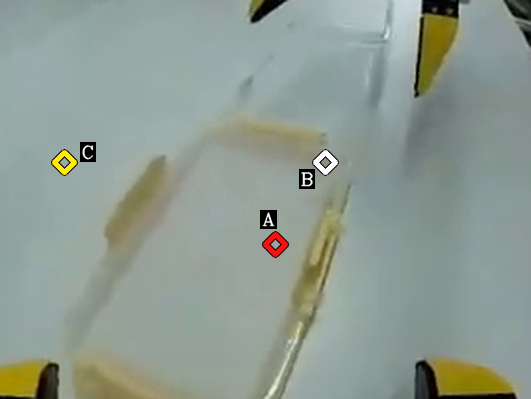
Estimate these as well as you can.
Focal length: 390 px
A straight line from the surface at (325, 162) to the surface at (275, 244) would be seven centimetres long.
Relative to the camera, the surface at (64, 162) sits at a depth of twenty-six centimetres.
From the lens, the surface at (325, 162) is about twenty-four centimetres away.
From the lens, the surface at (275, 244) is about twenty centimetres away.
